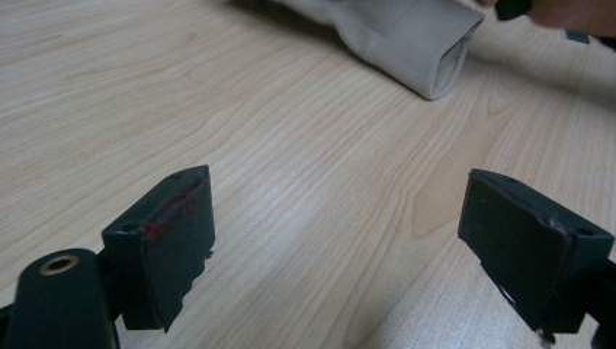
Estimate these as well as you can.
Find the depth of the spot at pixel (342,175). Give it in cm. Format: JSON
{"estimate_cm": 16.7}
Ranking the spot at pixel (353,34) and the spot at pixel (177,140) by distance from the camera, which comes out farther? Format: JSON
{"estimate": "spot at pixel (353,34)"}
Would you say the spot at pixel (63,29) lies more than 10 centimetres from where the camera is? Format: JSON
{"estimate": true}
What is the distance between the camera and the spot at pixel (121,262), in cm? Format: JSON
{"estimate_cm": 6.3}
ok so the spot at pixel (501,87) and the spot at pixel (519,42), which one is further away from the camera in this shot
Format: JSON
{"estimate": "spot at pixel (519,42)"}
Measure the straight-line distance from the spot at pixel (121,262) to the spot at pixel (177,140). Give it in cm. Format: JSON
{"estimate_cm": 12.0}
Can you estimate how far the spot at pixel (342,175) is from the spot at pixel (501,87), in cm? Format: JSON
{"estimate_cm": 17.1}
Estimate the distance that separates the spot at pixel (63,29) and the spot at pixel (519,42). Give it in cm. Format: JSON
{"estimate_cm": 40.5}
